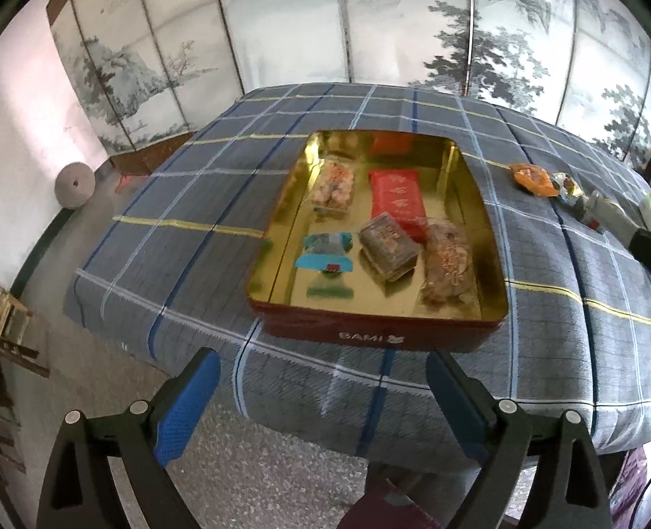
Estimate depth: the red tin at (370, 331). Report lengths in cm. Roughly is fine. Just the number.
16

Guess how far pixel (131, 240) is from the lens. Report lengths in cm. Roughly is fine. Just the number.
30

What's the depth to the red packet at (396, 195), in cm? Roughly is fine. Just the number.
26

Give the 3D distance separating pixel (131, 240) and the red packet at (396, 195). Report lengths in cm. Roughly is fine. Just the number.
34

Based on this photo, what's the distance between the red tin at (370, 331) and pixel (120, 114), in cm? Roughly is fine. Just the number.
197

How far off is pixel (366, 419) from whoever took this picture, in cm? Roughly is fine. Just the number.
15

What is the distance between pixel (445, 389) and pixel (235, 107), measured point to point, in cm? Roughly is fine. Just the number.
69

